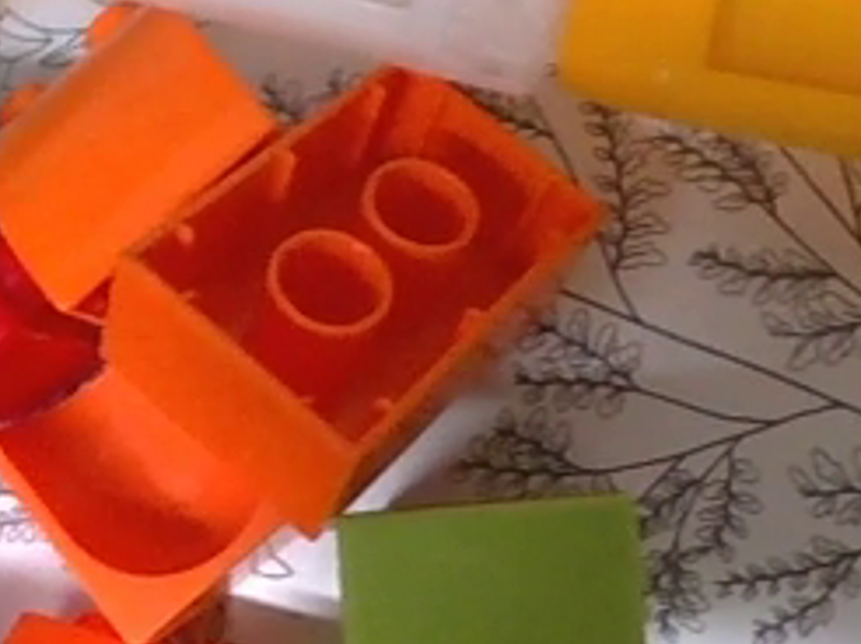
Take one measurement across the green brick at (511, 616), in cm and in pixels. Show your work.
True span: about 3.1 cm
Edge pixels: (343, 627), (644, 609)
Span in the image = sqrt((644 - 343)^2 + (627 - 609)^2) = 302 px
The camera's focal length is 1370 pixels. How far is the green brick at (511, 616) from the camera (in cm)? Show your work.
Depth = focal length * true span / span in the image = 1370 * 3.1 / 302 = 14.1 cm
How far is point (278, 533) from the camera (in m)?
0.172
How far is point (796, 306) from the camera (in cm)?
17.2
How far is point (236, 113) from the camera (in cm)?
14.9
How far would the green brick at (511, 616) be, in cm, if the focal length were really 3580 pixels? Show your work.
Depth = focal length * true span / span in the image = 3580 * 3.1 / 302 = 36.7 cm
